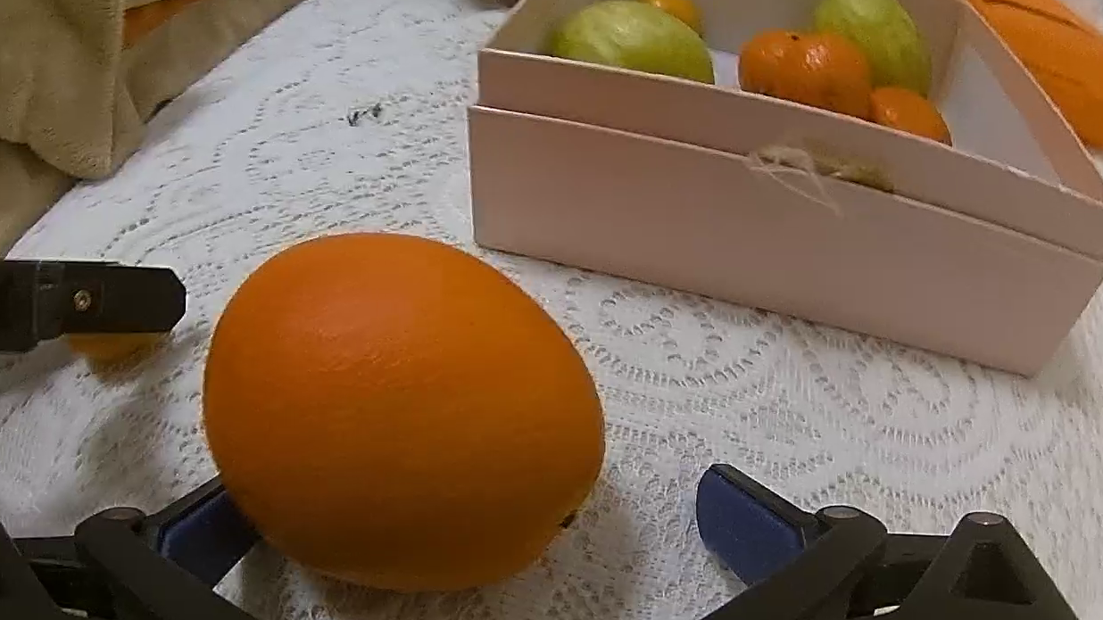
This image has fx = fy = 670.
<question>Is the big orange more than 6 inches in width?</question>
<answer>nope</answer>
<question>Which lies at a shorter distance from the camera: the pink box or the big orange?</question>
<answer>the big orange</answer>
